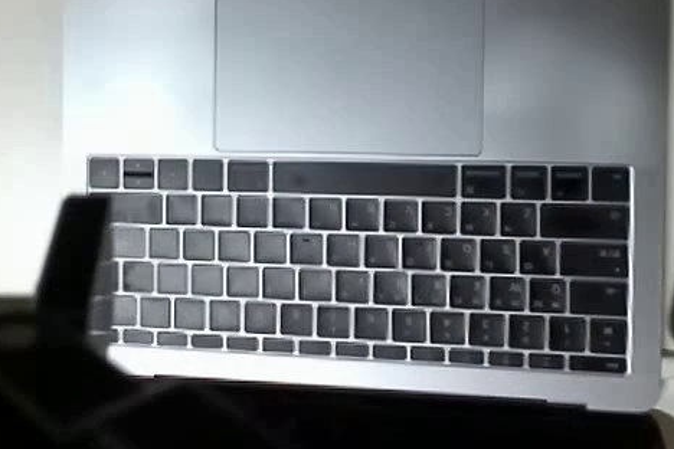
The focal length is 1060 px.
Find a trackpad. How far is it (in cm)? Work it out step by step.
Position in the image: (347, 62)
Edges: (217, 68), (483, 71)
Span in pixels = √((483 − 217)² + (71 − 68)²) = 266 px
Physical span ≈ 13.6 cm
Depth = focal length × physical span ÷ span in pixels = 1060 × 13.6 ÷ 266 = 54.2 cm
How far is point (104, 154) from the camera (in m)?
0.572
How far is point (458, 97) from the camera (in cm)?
53.0
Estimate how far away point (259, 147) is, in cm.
55.2
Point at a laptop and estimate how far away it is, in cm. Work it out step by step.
Position in the image: (366, 148)
Edges: (77, 191), (666, 191)
Span in pixels = 666 − 77 = 589 px
Physical span ≈ 29.8 cm
Depth = focal length × physical span ÷ span in pixels = 1060 × 29.8 ÷ 589 = 53.6 cm
